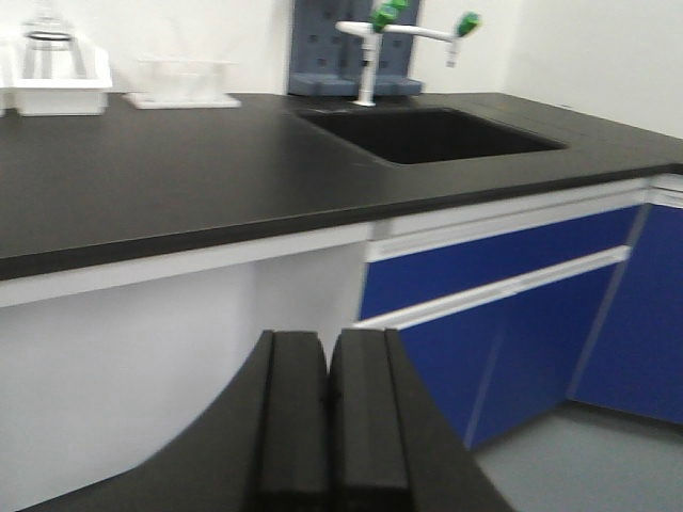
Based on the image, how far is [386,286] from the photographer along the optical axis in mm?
807

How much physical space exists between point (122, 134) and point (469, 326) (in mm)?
698

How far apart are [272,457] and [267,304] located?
32.04 inches

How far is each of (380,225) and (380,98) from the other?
30.14 inches

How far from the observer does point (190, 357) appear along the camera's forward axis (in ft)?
3.03

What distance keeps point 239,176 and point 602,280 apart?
0.94m

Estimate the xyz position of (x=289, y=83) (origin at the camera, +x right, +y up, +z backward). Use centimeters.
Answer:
(-9.5, 38.9, -136.8)

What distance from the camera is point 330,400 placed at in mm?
96

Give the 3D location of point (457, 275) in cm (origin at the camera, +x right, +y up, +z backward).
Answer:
(22.2, -7.2, -89.8)

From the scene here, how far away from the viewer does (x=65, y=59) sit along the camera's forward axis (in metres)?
0.99

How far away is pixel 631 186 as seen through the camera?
1.12 metres

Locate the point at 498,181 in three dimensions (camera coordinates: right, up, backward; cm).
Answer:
(28.4, 8.6, -87.0)

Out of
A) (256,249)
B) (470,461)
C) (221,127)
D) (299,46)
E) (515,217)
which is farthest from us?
(299,46)

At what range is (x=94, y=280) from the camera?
1.827ft

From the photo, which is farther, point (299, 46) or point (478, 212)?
point (299, 46)

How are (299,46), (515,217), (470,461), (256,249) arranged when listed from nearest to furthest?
(470,461) → (256,249) → (515,217) → (299,46)

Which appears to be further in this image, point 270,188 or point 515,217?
point 515,217

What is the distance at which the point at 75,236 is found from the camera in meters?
0.56

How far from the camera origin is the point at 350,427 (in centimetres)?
8.6

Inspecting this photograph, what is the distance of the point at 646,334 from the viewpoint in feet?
4.46

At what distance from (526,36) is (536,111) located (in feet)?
1.03

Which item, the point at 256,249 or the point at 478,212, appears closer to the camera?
the point at 256,249

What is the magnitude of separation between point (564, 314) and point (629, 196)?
294 millimetres
